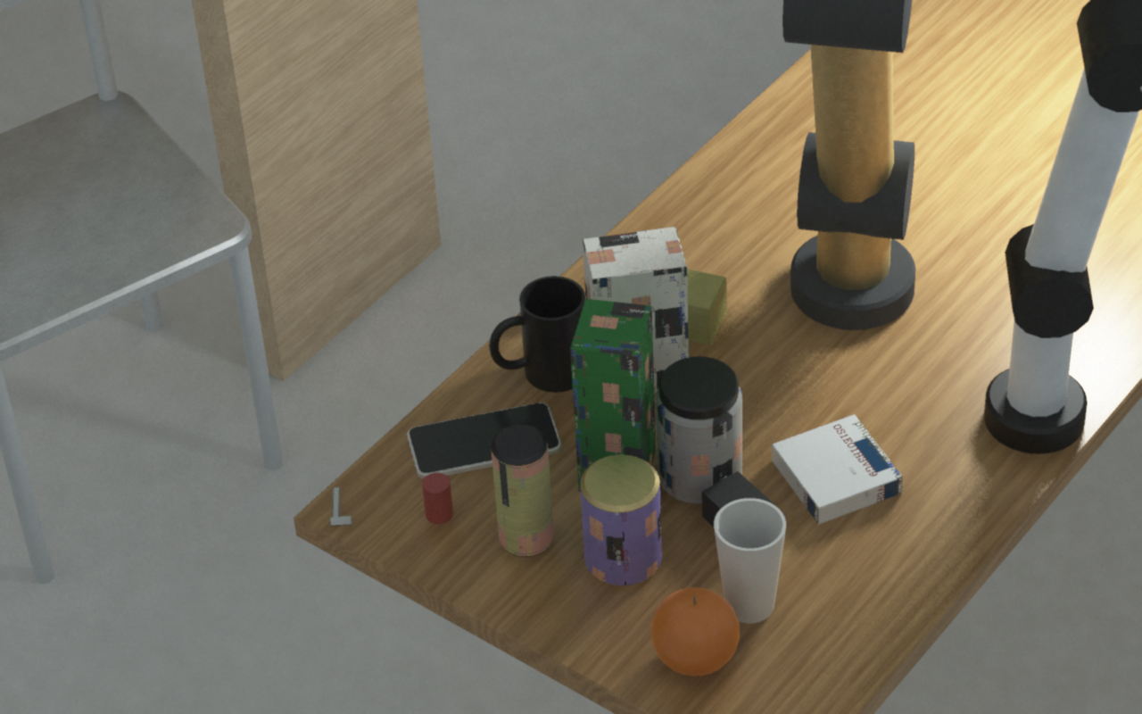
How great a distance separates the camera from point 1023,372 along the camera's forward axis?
2.640 meters

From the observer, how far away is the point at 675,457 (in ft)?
8.570

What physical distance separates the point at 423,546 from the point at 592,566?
6.79 inches

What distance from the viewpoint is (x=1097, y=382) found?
2753mm

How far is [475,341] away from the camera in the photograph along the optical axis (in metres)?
4.233

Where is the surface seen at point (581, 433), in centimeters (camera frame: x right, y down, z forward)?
(1.0, 7.3, 261.4)

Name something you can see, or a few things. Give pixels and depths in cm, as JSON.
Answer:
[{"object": "mug", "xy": [544, 332], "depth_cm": 272.0}, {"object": "hex key", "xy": [336, 510], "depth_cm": 265.7}]

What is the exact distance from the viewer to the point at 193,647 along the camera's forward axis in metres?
3.800

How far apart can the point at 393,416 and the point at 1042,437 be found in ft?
5.351

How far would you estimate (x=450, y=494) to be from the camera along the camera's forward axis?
263.3 centimetres

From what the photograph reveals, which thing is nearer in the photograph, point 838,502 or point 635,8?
point 838,502

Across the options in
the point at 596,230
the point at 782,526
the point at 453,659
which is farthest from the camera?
the point at 596,230

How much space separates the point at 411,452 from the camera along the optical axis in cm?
271.7

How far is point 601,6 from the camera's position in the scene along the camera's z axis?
485.9cm

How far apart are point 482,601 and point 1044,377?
586mm

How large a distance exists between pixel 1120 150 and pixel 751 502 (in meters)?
0.462

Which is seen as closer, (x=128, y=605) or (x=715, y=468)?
(x=715, y=468)

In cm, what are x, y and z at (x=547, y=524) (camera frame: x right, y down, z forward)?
(-2.3, 16.0, 259.2)
